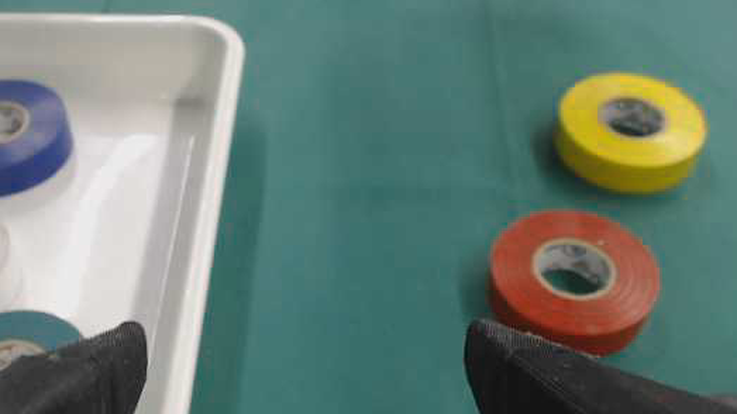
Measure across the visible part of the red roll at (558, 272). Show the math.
Actual size: about 7.4 cm
Edge pixels: (492, 249), (654, 305)
Apparent size = sqrt((654 - 492)^2 + (305 - 249)^2) = 171 px
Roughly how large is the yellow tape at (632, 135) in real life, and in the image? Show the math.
Actual size: about 7.3 cm
Edge pixels: (558, 121), (703, 145)
Apparent size = sqrt((703 - 558)^2 + (145 - 121)^2) = 147 px
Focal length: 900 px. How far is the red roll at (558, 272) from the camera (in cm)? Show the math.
Distance from the camera = focal length * actual size / apparent size = 900 * 7.4 / 171 = 38.9 cm
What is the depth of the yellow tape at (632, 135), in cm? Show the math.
Distance from the camera = focal length * actual size / apparent size = 900 * 7.3 / 147 = 44.7 cm
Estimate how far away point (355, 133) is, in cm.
49.3
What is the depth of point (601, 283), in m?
0.414
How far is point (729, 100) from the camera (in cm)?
50.5
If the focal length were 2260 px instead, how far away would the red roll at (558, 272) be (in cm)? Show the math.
Distance from the camera = focal length * actual size / apparent size = 2260 * 7.4 / 171 = 97.8 cm
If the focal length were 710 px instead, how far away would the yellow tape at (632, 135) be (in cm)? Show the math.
Distance from the camera = focal length * actual size / apparent size = 710 * 7.3 / 147 = 35.3 cm
